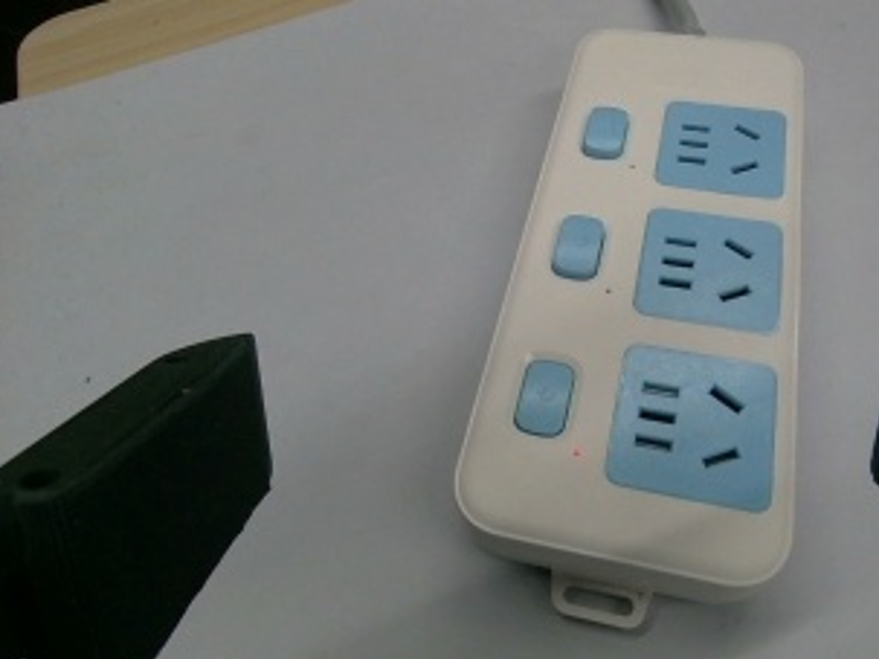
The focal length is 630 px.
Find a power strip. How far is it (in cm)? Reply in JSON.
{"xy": [625, 471], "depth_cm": 13.3}
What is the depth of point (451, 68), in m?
0.243
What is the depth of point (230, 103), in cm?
24.3
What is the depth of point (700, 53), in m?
0.195
